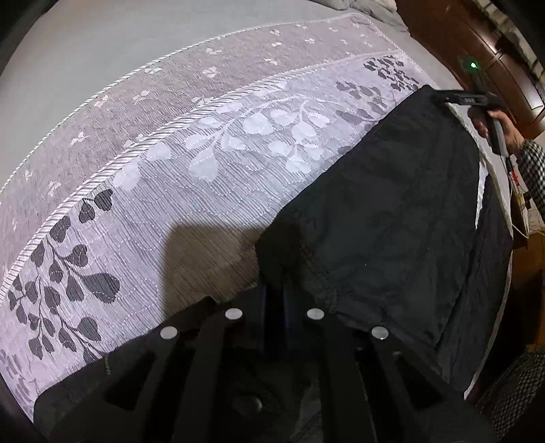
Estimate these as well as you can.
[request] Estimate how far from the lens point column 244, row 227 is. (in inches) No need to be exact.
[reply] Looks like 6 inches.
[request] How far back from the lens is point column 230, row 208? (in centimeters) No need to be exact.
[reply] Approximately 14 centimeters.
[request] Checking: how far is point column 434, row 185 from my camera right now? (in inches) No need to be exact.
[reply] About 7 inches.
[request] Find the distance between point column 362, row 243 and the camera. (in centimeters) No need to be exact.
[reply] That's 14 centimeters.
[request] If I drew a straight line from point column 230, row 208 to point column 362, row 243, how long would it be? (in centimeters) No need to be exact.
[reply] Just about 10 centimeters.
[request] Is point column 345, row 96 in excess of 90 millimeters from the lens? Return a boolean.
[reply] true
